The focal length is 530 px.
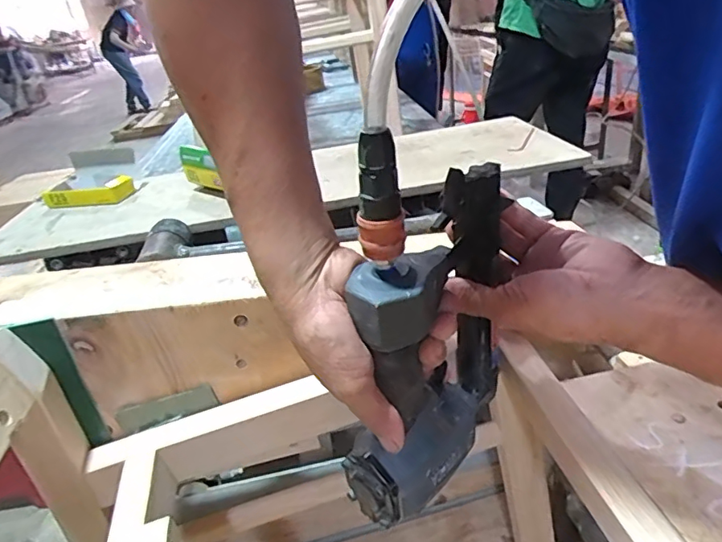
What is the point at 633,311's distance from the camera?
0.31m

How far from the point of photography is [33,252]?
64.9 cm

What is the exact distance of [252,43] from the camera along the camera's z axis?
297 millimetres

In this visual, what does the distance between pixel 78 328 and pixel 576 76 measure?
1568 mm

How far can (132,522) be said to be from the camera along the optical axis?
409 millimetres

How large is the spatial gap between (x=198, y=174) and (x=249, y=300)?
0.36 meters

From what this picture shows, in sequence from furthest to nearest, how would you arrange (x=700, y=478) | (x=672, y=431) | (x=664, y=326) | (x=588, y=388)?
(x=588, y=388) → (x=672, y=431) → (x=700, y=478) → (x=664, y=326)

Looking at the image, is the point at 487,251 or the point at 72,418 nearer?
the point at 487,251

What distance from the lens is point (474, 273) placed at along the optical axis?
39.3cm

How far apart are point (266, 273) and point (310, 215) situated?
1.80 inches

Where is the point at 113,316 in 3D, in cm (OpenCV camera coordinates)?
(-20.4, 3.7, 43.7)

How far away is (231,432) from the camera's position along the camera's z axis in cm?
47.5

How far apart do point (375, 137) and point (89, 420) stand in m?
0.38

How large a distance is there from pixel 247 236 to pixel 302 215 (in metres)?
0.04

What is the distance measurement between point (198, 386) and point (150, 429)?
6.0cm

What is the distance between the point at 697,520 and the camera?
316 mm

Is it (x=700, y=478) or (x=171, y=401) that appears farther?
(x=171, y=401)

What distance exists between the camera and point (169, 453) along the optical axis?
46.9cm

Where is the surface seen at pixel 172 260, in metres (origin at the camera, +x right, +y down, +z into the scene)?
(-0.184, -0.011, 0.517)

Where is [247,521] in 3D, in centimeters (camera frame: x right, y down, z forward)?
(-11.6, 25.6, 54.2)

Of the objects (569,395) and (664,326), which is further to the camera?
(569,395)

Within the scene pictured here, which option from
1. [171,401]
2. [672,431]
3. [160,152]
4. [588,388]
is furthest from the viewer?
[160,152]

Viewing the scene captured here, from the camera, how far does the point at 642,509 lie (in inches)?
12.70
